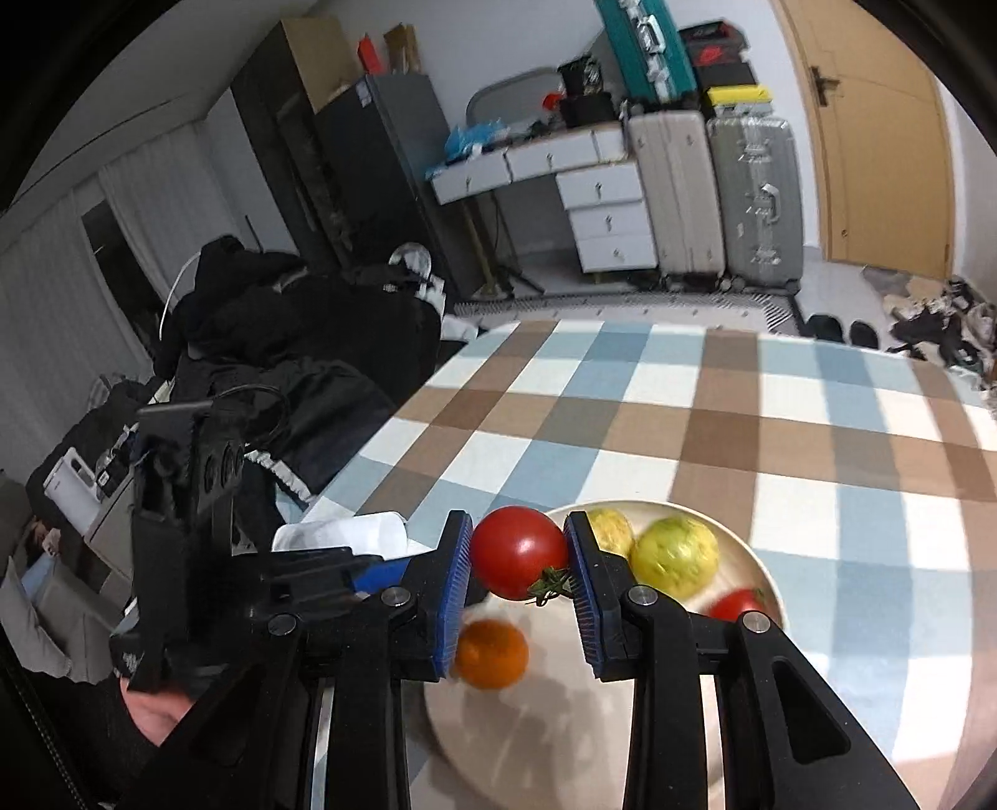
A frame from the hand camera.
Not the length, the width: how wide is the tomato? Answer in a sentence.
The breadth of the tomato is about 2.8 cm.
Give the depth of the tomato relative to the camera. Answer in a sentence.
In this image, the depth of the tomato is roughly 10.2 cm.
